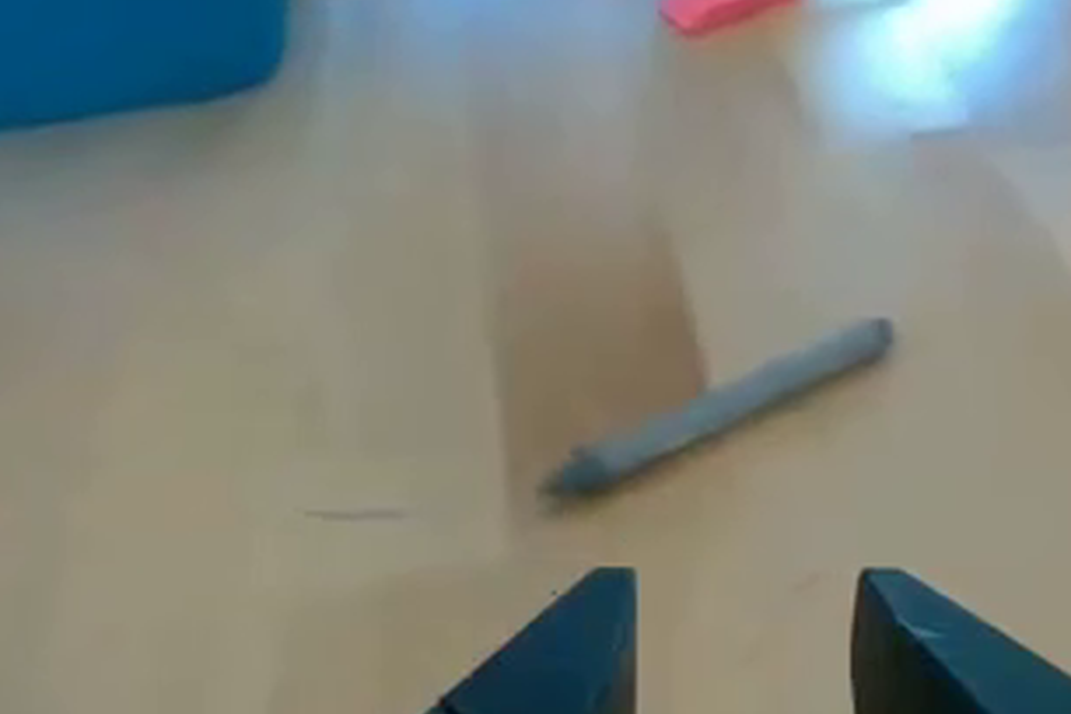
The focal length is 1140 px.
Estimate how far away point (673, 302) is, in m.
0.278
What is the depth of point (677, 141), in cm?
32.5
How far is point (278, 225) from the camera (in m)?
0.311
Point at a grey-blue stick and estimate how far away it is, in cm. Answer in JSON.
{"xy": [607, 463], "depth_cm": 23.8}
